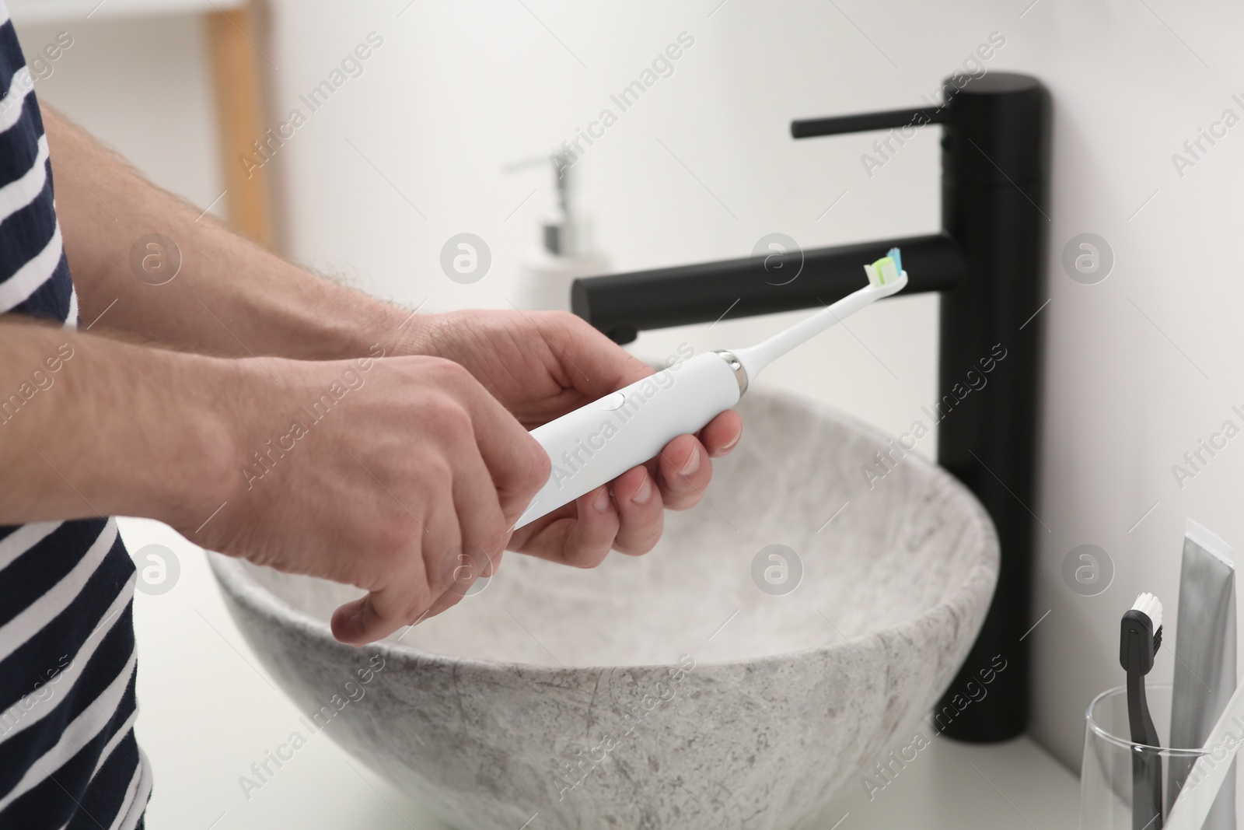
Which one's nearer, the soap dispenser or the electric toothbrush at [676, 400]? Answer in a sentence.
Out of the soap dispenser and the electric toothbrush at [676, 400], closest to the camera is the electric toothbrush.
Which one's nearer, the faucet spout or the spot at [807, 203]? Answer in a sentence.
Out of the faucet spout and the spot at [807, 203], closest to the camera is the faucet spout.
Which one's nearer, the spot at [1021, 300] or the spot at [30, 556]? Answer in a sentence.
Out of the spot at [1021, 300] and the spot at [30, 556], closest to the camera is the spot at [30, 556].
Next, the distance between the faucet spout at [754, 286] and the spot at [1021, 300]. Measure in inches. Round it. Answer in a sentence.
The distance from the faucet spout at [754, 286] to the spot at [1021, 300] is 5 in.
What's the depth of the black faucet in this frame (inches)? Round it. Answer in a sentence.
The estimated depth of the black faucet from the camera is 32 in.
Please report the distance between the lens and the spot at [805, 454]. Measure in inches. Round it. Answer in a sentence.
The distance from the camera to the spot at [805, 454] is 35 in.
